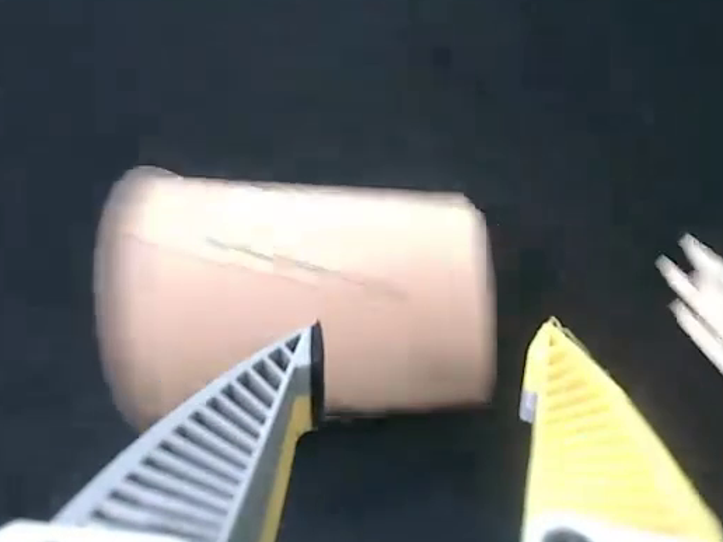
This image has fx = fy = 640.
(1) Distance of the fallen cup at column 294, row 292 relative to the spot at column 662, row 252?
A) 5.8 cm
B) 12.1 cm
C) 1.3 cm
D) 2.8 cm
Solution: B
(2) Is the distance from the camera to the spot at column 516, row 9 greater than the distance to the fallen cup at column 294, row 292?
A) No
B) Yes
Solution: B
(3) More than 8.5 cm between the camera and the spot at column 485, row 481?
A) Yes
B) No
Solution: A
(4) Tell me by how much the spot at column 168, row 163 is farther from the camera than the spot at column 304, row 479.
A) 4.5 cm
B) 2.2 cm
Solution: A
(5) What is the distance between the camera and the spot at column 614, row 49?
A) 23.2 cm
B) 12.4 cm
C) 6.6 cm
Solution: A
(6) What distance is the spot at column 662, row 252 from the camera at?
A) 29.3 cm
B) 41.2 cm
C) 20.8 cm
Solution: C
